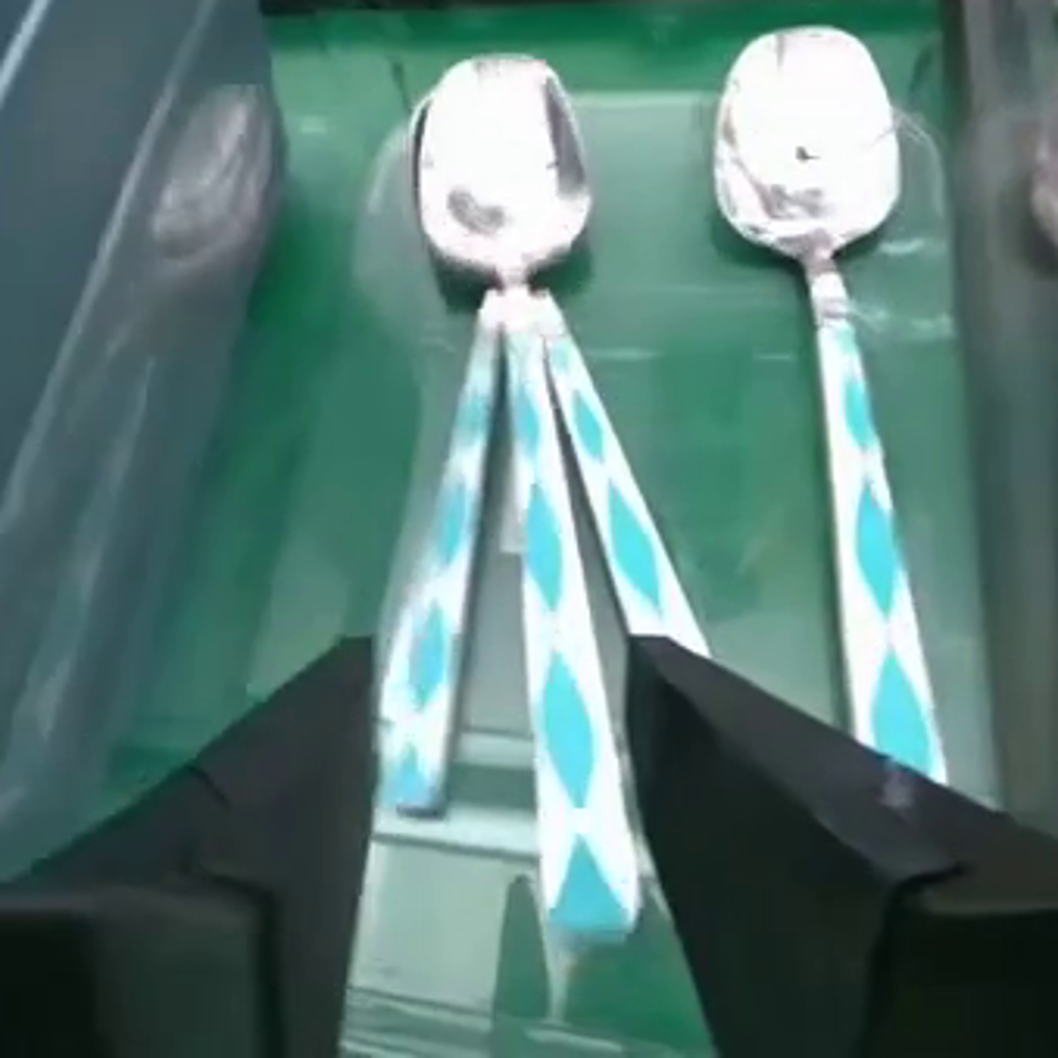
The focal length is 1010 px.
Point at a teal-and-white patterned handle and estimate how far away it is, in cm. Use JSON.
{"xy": [588, 850], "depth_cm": 17.7}
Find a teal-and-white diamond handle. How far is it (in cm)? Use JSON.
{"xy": [891, 703], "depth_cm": 17.7}
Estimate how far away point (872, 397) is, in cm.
21.3
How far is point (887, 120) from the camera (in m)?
0.230
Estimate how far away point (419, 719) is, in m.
0.195
